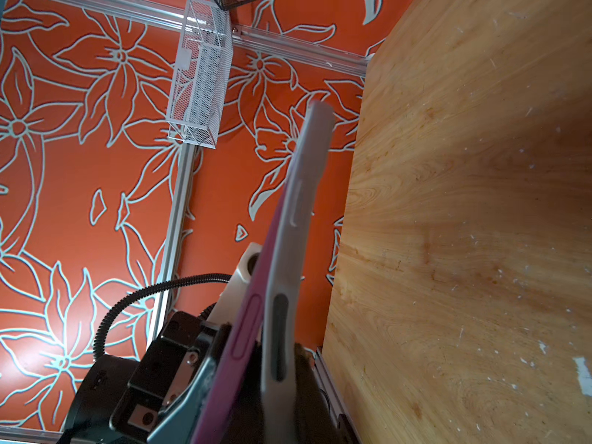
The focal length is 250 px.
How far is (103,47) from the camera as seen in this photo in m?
0.598

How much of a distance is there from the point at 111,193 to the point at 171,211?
15.8 cm

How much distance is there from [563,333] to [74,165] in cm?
86.7

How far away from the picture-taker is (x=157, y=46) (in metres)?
0.620

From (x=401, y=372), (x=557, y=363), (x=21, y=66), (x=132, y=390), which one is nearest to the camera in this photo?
(x=132, y=390)

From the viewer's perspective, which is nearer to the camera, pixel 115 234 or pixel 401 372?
pixel 401 372

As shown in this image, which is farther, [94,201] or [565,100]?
[94,201]

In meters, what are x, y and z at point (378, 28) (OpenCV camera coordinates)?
(0.189, -0.421, 0.580)

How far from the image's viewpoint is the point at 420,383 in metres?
0.298

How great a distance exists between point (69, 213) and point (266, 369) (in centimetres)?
76.8

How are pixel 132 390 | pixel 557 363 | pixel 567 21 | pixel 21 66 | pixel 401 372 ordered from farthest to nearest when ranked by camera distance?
pixel 21 66 > pixel 401 372 > pixel 567 21 > pixel 557 363 > pixel 132 390

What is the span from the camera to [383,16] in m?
0.546

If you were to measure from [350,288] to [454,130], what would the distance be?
0.327 metres

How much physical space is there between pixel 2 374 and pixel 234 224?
0.656 m

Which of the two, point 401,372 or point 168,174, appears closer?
point 401,372

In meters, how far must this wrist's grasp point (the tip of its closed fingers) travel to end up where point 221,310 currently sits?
0.121

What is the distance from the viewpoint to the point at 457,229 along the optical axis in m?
0.281

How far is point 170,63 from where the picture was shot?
2.053ft

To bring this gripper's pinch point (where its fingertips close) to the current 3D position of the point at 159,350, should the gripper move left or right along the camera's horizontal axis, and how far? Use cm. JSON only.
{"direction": "left", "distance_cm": 8.6}

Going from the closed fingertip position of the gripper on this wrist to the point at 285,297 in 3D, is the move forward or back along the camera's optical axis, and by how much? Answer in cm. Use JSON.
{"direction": "back", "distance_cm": 2.2}

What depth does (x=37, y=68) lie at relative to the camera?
57.4 cm

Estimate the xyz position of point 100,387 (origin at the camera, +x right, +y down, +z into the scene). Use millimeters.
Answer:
(-160, 127, 197)

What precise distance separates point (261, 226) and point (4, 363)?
0.700 meters

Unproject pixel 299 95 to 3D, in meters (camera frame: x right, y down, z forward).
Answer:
(0.007, -0.330, 0.683)

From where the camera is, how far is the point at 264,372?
6.8 centimetres

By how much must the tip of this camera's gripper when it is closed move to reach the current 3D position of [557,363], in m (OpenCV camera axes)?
(0.182, 0.041, 0.086)

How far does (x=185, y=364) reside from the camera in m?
0.157
